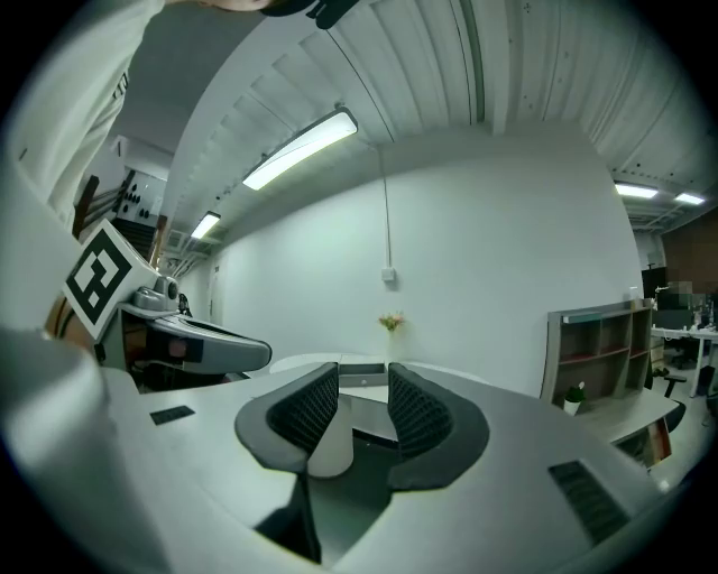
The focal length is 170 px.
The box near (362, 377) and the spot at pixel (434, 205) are 1141 mm apart.
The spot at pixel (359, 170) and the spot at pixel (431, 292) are 1256 mm apart.
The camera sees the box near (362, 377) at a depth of 699 mm.
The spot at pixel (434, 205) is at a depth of 1064 mm.
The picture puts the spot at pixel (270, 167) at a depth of 1149 mm.
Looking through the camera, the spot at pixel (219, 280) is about 2789 mm away.
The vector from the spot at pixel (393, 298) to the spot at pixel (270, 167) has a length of 1430 mm.
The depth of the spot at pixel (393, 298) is 1139 mm.
